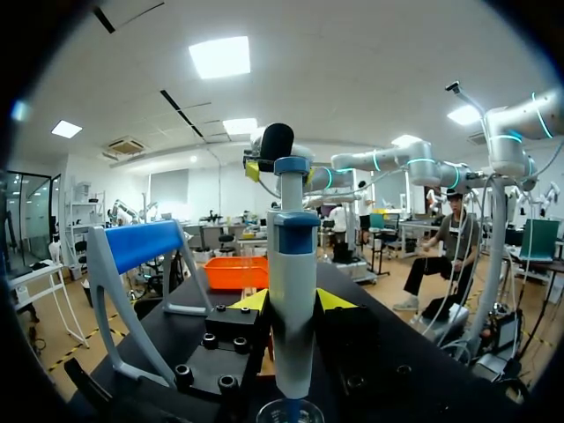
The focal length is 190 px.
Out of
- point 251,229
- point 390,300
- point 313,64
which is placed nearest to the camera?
point 313,64

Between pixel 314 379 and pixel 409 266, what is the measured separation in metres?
3.42

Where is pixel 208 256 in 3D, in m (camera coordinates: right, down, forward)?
(-1.757, 0.770, 3.670)

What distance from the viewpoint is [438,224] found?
7.857 ft

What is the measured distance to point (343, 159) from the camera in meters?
0.83

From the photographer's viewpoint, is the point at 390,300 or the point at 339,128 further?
the point at 339,128

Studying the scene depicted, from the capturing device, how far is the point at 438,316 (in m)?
0.80

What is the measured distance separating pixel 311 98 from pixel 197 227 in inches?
180.36

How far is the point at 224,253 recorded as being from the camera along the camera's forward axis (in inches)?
133.77

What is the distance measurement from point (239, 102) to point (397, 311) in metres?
3.31

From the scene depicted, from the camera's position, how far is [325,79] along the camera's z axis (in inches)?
71.22

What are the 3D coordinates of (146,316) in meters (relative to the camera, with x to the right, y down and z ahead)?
(-0.411, 0.274, 0.361)

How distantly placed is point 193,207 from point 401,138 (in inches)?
237.51

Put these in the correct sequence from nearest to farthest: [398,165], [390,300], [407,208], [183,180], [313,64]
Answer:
[398,165] < [313,64] < [390,300] < [407,208] < [183,180]

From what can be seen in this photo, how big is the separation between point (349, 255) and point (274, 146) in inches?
90.73

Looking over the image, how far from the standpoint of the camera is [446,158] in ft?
13.88

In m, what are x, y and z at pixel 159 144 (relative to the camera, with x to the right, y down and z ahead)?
(-2.901, -1.671, 3.115)

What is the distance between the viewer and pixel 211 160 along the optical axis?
15.523 ft

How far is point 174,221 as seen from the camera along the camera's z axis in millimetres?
411

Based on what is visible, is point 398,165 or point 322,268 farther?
point 322,268

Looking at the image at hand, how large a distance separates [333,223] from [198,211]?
399.7 cm

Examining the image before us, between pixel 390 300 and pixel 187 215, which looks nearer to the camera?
pixel 390 300

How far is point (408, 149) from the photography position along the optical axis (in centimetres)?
60.4
